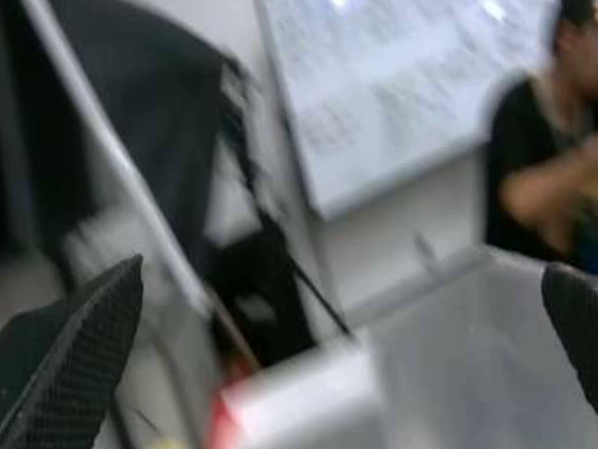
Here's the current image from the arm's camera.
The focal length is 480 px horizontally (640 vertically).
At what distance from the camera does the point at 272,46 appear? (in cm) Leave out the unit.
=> 232.3
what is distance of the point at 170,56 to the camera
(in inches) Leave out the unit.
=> 47.3
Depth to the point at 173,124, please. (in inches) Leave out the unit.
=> 46.2
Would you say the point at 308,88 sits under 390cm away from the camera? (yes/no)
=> Yes.
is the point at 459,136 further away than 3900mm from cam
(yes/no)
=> No.
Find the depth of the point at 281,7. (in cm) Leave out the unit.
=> 231.9
